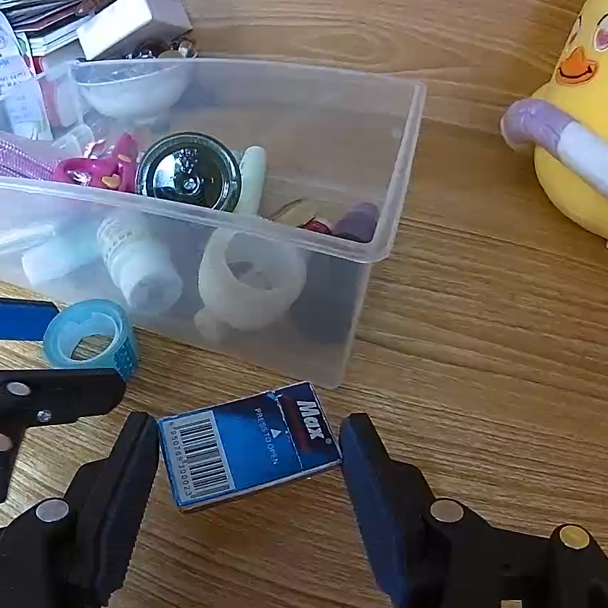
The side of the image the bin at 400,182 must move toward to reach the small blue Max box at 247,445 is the left.
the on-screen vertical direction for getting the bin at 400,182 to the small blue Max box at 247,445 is down
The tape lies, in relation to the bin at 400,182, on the left side of it in the image.
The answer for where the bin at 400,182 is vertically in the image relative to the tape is up.
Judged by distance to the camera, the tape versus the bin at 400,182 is farther.
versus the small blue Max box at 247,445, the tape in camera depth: farther
